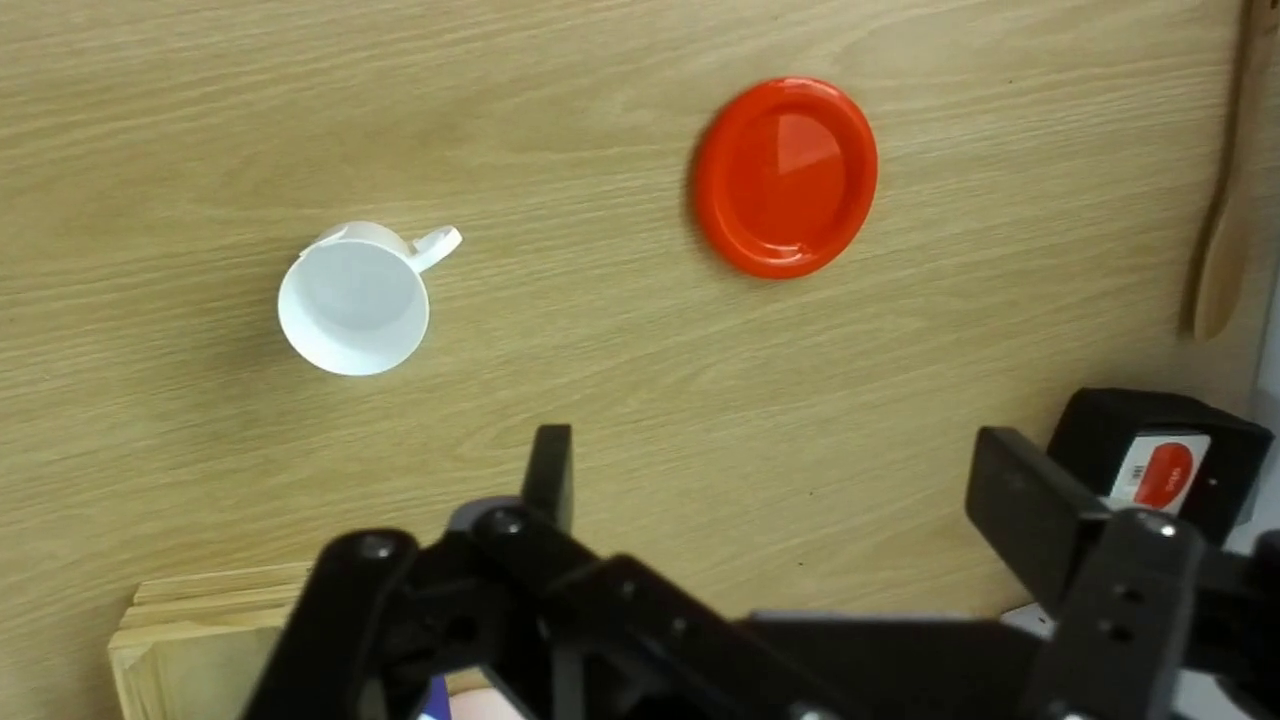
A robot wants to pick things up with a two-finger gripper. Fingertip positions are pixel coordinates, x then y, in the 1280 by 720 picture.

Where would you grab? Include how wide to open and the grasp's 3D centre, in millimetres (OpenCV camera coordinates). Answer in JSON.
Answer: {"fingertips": [[289, 243], [435, 319]], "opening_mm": 83, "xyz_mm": [-149, -44, 398]}

